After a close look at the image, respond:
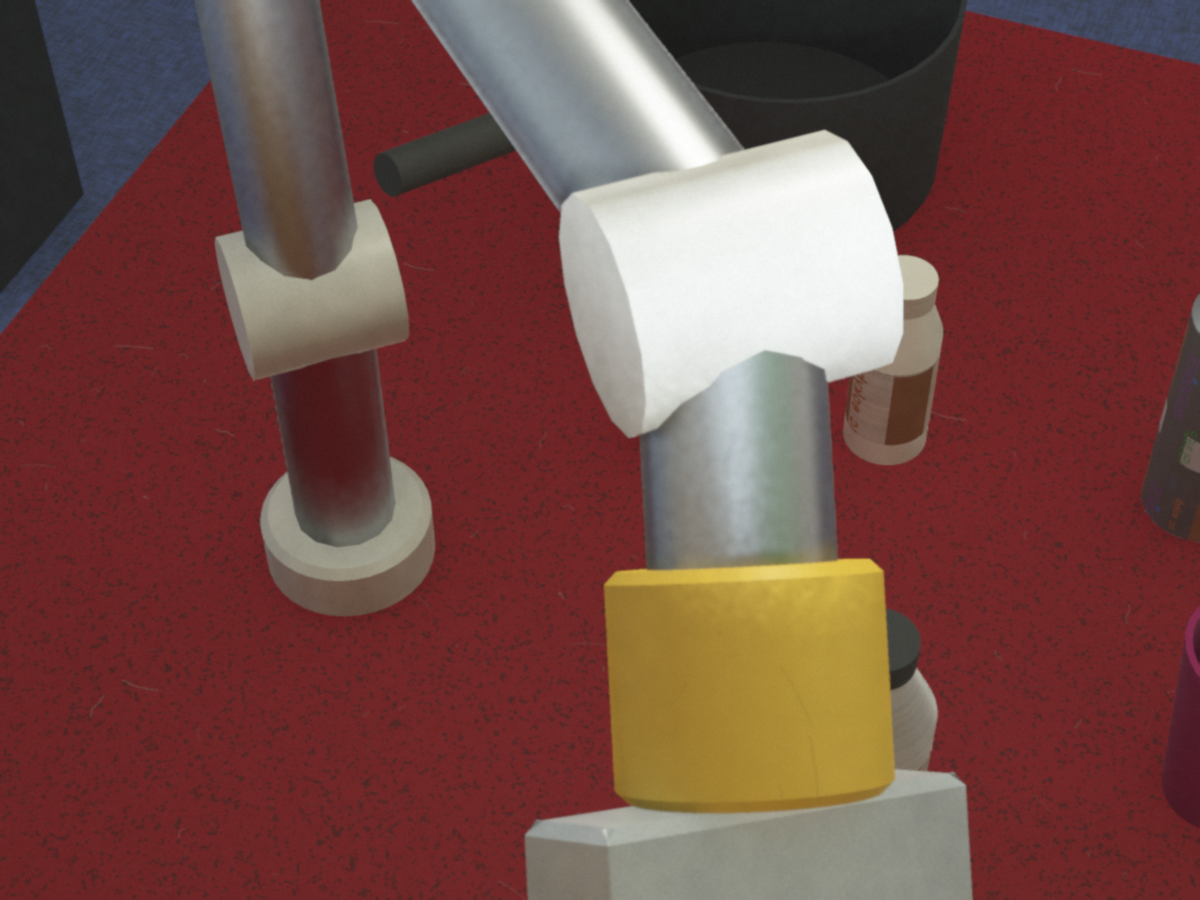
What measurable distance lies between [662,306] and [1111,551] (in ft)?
1.936

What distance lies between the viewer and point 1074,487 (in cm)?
105.4

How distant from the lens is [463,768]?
37.30 inches

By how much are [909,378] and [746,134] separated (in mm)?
166

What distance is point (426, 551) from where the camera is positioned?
39.58 inches

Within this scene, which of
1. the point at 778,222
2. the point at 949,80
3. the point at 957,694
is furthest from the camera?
the point at 949,80

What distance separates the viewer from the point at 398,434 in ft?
3.545

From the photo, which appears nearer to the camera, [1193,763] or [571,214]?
[571,214]

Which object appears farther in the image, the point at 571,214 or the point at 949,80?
the point at 949,80

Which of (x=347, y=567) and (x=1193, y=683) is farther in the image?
(x=347, y=567)

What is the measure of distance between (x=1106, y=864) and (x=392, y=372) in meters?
0.440

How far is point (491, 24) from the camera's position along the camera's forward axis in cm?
55.4

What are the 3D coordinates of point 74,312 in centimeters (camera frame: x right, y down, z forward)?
(-28.3, -7.4, 114.1)

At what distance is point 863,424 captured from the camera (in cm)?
104.9

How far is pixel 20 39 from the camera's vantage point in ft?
6.349

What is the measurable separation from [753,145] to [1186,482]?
0.920ft

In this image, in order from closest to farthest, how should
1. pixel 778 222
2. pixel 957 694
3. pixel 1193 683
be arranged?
1. pixel 778 222
2. pixel 1193 683
3. pixel 957 694

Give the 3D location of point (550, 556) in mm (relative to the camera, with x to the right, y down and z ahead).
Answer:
(-24, 52, 1027)

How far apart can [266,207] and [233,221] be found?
353 millimetres

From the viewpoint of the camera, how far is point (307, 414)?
92.0cm

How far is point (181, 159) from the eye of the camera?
1223mm

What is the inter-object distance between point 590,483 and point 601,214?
1.850ft

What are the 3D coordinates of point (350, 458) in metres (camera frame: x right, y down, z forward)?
(-0.111, 0.004, 0.944)
